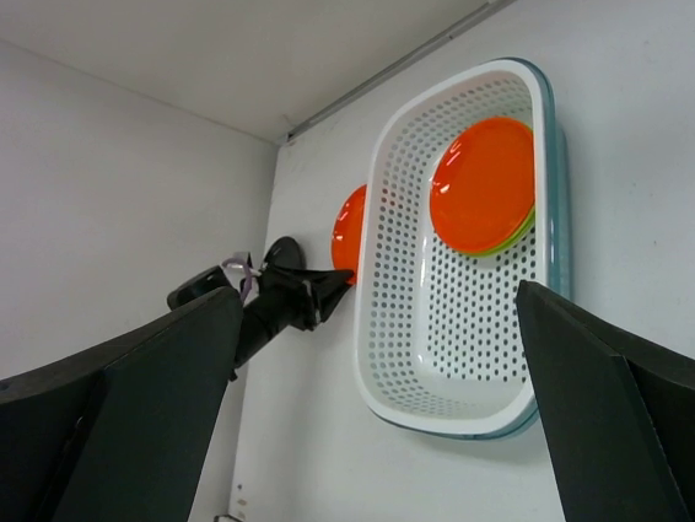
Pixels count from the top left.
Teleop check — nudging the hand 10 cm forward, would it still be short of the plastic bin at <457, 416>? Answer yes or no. No
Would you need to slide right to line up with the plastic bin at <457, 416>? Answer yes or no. Yes
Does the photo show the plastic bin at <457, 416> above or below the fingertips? Below
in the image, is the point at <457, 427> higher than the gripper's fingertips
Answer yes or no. No
